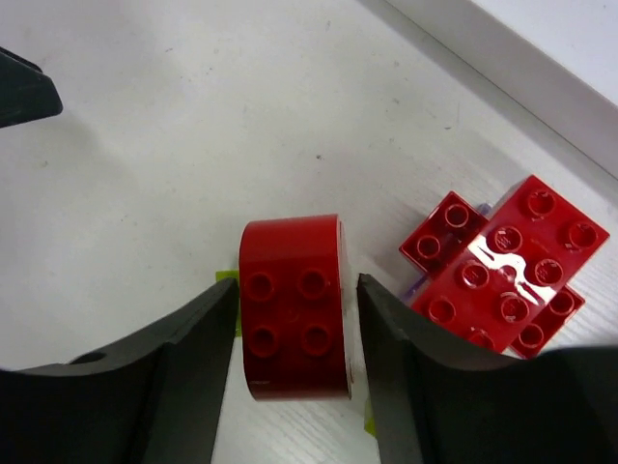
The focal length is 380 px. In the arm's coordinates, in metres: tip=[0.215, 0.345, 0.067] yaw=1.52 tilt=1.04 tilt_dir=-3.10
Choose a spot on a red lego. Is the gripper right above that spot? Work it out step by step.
Red lego: pixel (291, 260)
Going straight down, the gripper lands at: (297, 284)
Error right in the picture ≈ 0.004 m
Error up in the picture ≈ 0.006 m
Picture right, in the arm's axes = (cos(yaw), sin(yaw)) = (cos(1.52), sin(1.52)) = (0.051, 0.999)
Picture up, in the arm's axes = (-sin(yaw), cos(yaw)) = (-0.999, 0.051)
Move = error right * picture right + error up * picture up = 0.004 * (0.051, 0.999) + 0.006 * (-0.999, 0.051) = (-0.006, 0.004) m
Goal = tip + move = (0.215, 0.345) + (-0.006, 0.004) = (0.209, 0.349) m
Distance to move = sqrt((-0.006)^2 + 0.004^2) = 0.007 m
Lined up (within 0.02 m)? 0.007 < 0.02, so yes
